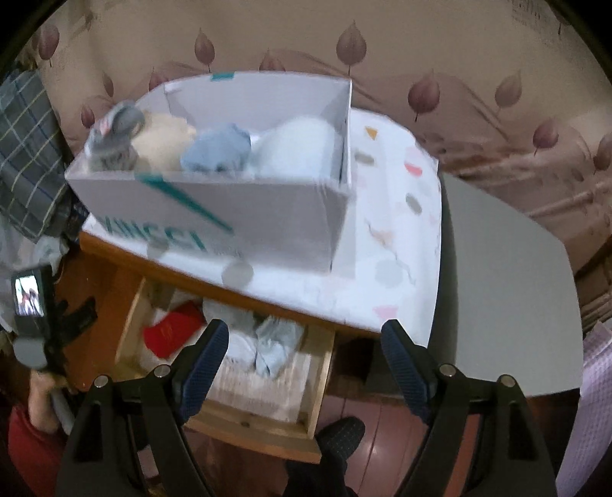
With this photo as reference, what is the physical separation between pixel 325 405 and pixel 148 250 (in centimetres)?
58.7

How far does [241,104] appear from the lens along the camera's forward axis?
29.1 cm

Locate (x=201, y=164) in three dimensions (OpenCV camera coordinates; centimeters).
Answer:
(-8.7, -7.9, 17.1)

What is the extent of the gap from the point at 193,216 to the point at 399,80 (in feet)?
1.348

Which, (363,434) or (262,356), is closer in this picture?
(262,356)

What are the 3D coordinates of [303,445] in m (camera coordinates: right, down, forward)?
(-0.002, 0.246, 0.239)

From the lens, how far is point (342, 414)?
552 mm

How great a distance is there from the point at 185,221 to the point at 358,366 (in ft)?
2.006

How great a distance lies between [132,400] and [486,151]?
0.606 metres

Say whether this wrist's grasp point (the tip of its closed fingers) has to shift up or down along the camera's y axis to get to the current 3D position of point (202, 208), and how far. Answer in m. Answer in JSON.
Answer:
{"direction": "up", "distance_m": 0.074}

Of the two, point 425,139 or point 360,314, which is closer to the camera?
point 360,314

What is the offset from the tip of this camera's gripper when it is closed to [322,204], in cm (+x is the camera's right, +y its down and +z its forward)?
(1.0, -7.2, 2.0)

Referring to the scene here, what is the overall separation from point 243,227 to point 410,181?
262 mm

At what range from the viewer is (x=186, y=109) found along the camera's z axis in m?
0.296

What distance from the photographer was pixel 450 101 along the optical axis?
29.9cm

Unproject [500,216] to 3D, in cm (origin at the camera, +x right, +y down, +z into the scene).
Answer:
(39.1, -8.5, 34.7)

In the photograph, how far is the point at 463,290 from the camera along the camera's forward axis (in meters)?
0.265

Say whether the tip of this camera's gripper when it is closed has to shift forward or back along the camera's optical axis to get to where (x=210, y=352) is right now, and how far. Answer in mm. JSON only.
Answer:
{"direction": "back", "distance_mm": 43}

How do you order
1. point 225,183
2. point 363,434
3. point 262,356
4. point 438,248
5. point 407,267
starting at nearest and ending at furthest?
point 225,183
point 407,267
point 438,248
point 262,356
point 363,434

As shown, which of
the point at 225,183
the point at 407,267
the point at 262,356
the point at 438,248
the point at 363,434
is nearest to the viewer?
the point at 225,183

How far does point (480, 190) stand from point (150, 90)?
799 millimetres

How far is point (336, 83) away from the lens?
24.6 cm

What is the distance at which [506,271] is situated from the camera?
28.5 centimetres

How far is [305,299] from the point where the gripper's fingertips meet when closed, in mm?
85

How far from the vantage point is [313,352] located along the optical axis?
0.404m

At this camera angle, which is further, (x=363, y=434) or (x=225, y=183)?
(x=363, y=434)

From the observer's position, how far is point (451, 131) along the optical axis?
1.172 ft
